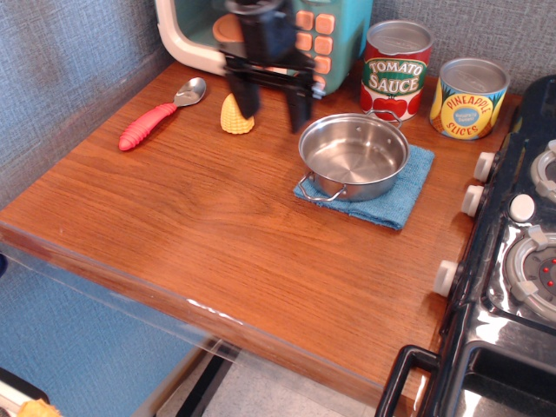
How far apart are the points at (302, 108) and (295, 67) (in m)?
0.046
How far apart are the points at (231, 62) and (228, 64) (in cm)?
0.4
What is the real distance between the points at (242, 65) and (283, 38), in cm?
5.4
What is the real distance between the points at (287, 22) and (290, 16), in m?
0.006
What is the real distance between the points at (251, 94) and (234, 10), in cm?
9.6
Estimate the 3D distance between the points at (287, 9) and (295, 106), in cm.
7.9
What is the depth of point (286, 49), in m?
0.448
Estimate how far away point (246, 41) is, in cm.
43.5
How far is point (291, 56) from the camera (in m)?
0.438
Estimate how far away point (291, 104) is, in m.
0.445
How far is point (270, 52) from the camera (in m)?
0.432
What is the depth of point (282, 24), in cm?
43.3
